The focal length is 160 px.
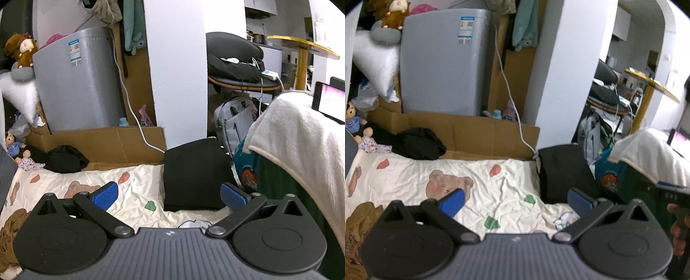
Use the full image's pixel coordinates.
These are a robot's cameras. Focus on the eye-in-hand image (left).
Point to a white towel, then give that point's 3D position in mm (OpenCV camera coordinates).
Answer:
(302, 137), at (272, -16, 248)

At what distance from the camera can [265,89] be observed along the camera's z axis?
0.702m

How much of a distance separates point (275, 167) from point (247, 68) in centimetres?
59.4

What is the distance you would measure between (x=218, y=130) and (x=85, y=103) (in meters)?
0.707

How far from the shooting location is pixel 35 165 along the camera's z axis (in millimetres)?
806

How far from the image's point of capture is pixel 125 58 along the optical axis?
81.7 cm

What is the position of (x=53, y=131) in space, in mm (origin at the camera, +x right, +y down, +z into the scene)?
(-779, -93, 863)

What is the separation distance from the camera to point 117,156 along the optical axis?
85.2 centimetres

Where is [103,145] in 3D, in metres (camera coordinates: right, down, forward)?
(-0.369, -0.001, 0.825)

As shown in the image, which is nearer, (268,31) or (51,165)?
(51,165)

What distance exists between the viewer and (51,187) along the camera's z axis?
0.692 metres

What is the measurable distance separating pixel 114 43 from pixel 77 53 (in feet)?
0.901

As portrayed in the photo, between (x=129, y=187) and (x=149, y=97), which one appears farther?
(x=149, y=97)

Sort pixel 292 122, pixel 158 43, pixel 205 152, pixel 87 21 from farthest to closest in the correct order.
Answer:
1. pixel 87 21
2. pixel 205 152
3. pixel 158 43
4. pixel 292 122

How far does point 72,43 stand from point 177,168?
80.2cm

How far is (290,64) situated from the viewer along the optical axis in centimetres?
186.8

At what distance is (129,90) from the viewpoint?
95.3cm

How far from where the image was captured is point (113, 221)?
0.198ft
